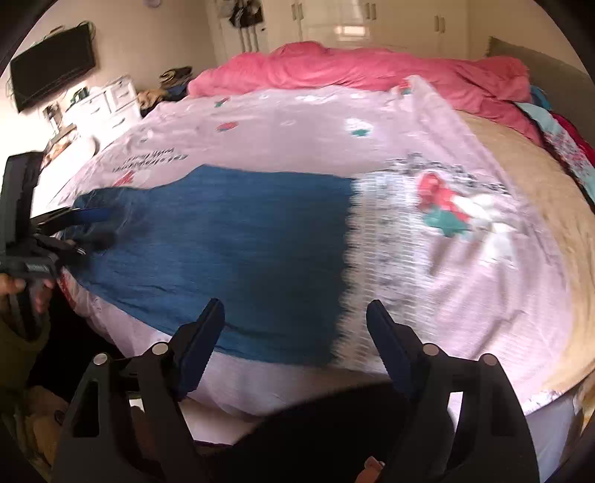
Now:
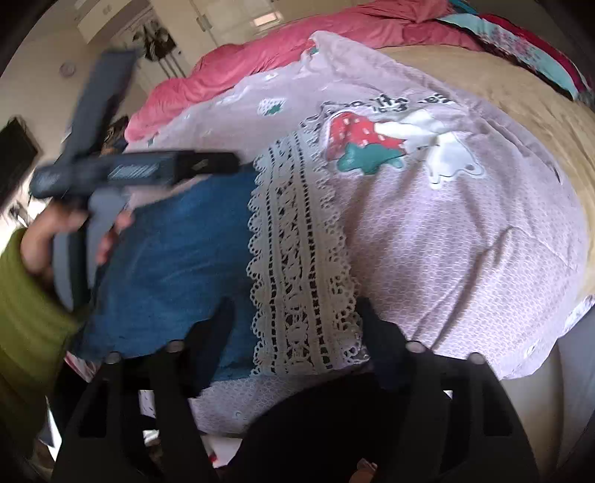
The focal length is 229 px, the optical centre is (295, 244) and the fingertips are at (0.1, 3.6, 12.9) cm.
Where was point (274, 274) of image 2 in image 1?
[373, 290]
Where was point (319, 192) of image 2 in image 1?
[418, 238]
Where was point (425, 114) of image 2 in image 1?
[489, 199]
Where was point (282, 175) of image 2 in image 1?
[385, 208]
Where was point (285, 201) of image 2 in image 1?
[390, 233]
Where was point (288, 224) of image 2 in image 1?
[393, 254]
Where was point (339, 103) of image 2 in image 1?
[425, 158]
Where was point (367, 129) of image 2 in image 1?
[450, 197]
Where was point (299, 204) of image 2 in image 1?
[405, 242]
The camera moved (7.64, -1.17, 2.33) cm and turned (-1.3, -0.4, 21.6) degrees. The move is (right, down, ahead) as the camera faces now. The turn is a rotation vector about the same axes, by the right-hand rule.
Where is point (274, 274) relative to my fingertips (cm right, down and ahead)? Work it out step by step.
Same point in image 1: (373, 290)
Lens distortion: small
With the camera's turn undone = (373, 290) rotated by (1.3, 0.4, -21.6) degrees = (385, 253)
Shift in x = 385 - 274 = 111 px
Pixels from centre = 385 - 295 = 90 px
Depth = (focal length × move right - pixels from centre × move ahead) / shift = (229 × 7.64 - 90 × 2.33) / 111 = (1749.56 - 209.7) / 111 = 1539.86 / 111 = 13.9 cm
Right of the camera = (x - centre x) × depth / focal length = (274 - 295) × 13.9 / 229 = -1.3 cm
Down from the camera = (y - centre y) × depth / focal length = (274 - 244) × 13.9 / 229 = 1.8 cm
Offset = (right, down, depth) - fingertips = (-1.3, 1.8, 13.9) - (0.1, 3.6, 12.9) = (-1.4, -1.8, 1.0) cm
Between the fingers? maybe
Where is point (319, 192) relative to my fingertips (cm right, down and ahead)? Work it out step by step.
Same point in image 1: (418, 238)
Lens distortion: too large to triangulate
Depth by eye ≈ 15.0 cm
Right of the camera = (x - centre x) × depth / focal length = (319 - 295) × 15.0 / 229 = 1.6 cm
Down from the camera = (y - centre y) × depth / focal length = (192 - 244) × 15.0 / 229 = -3.4 cm
Offset = (right, down, depth) - fingertips = (1.6, -3.4, 15.0) - (0.1, 3.6, 12.9) = (1.5, -7.0, 2.1) cm
Between the fingers? no
